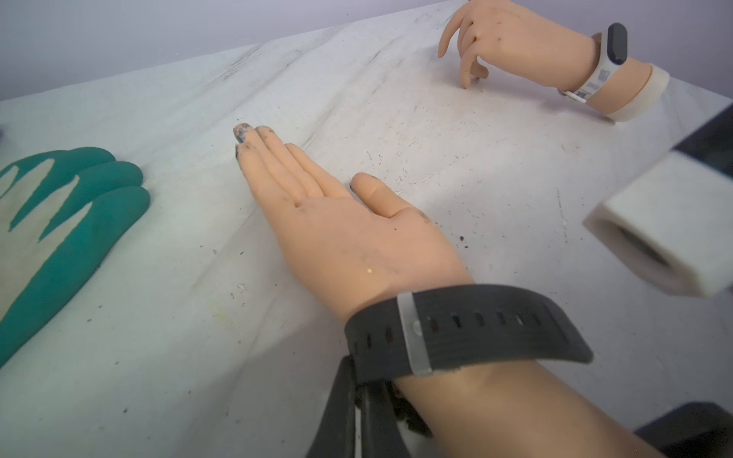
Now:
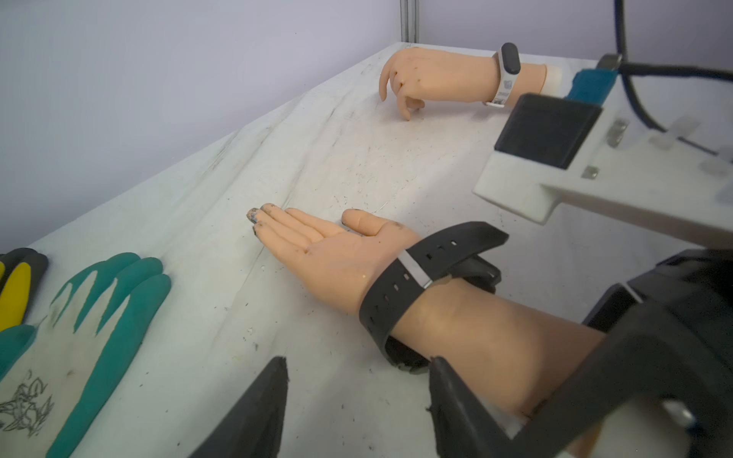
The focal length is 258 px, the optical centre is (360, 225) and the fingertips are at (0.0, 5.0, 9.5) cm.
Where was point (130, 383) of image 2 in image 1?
[75, 314]
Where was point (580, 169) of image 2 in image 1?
out of view
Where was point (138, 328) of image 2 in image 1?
[96, 247]
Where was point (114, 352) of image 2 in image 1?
[59, 270]
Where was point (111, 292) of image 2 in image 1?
[68, 193]
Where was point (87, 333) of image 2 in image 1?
[27, 236]
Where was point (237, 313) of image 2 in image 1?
[227, 261]
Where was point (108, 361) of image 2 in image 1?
[49, 279]
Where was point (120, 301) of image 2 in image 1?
[77, 207]
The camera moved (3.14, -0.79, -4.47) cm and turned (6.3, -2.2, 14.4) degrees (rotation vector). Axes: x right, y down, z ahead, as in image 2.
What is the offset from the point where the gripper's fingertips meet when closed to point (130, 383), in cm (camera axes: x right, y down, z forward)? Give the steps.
Match in image 1: (75, 314)
Lens distortion: small, but non-square pixels can throw off triangulation
Depth by eye ≈ 18.5 cm
Right of the camera ≈ -16.6 cm
Down from the camera ≈ 10.7 cm
Offset = (right, down, depth) - fingertips = (-16.6, 10.7, 18.5) - (0.0, 5.0, 9.5) = (-16.6, 5.7, 9.0) cm
Between the fingers? no
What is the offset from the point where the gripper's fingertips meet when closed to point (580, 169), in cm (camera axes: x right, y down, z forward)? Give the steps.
Match in image 1: out of view, so can't triangulate
Depth by eye ≈ 9.6 cm
Right of the camera = (x - centre x) · depth / focal length = (580 - 360) · 9.6 / 258 = 8.2 cm
Down from the camera = (y - centre y) · depth / focal length = (169 - 225) · 9.6 / 258 = -2.1 cm
Offset = (right, down, depth) - fingertips = (8.2, -2.1, 9.6) - (0.0, 5.0, 9.5) = (8.2, -7.1, 0.1) cm
Between the fingers? no
